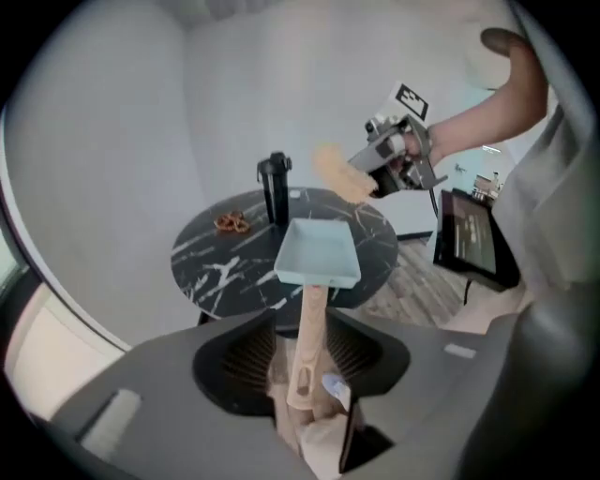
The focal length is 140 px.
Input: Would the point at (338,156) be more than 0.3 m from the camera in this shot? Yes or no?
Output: No
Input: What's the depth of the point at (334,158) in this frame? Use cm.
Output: 14.5 cm
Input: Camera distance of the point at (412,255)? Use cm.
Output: 127.2 cm
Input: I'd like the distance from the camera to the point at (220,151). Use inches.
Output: 33.1 in
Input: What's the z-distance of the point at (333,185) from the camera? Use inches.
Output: 6.4 in
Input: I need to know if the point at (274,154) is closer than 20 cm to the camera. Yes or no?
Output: No
